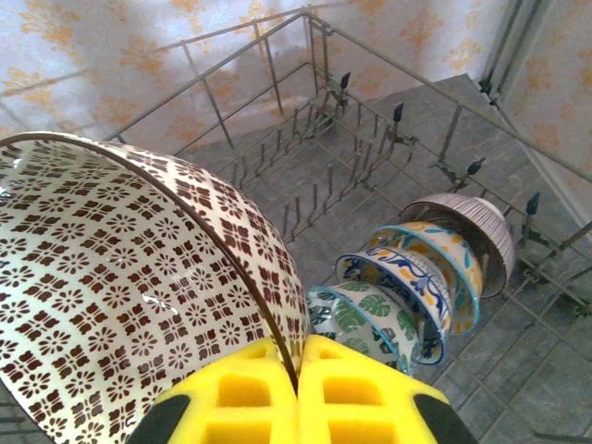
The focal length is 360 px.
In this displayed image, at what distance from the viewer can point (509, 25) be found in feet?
1.62

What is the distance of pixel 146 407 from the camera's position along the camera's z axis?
133 millimetres

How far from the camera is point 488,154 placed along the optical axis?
49.1 centimetres

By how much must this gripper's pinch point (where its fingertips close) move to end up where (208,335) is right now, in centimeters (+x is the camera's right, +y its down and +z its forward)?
(-3.6, 1.0, 4.6)

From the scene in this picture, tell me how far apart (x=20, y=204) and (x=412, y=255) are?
0.26 meters

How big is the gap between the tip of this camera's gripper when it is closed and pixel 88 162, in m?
0.08

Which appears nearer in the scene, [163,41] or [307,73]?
[163,41]

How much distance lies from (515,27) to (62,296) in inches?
23.44

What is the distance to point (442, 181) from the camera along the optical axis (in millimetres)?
479

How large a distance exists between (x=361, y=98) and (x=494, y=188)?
238 millimetres

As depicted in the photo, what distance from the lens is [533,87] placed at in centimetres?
52.2

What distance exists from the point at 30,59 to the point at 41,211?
40.4cm

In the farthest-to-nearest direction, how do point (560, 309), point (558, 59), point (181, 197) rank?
1. point (558, 59)
2. point (560, 309)
3. point (181, 197)

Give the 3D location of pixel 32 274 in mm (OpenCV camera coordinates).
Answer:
(-94, 19, 126)

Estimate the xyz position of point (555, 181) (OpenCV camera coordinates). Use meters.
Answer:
(0.340, -0.049, 0.476)

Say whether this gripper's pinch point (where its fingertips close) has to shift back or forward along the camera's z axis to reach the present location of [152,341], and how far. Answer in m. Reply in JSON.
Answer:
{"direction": "forward", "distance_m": 0.048}

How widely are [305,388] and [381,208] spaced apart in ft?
1.38

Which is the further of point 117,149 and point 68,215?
point 68,215

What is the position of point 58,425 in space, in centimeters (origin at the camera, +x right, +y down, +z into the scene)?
(-8.4, 7.2, 12.5)

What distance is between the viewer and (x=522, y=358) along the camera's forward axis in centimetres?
36.6

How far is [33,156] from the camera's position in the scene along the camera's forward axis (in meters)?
0.09

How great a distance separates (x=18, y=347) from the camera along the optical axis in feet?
0.41

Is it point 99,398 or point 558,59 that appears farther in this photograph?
point 558,59

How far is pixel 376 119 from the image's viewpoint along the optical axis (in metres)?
0.53

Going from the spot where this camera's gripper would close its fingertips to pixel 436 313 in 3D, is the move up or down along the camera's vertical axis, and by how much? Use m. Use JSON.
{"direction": "down", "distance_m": 0.036}

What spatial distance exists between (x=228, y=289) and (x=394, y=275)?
17.7cm

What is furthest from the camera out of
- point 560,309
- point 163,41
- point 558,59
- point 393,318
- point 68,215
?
point 558,59
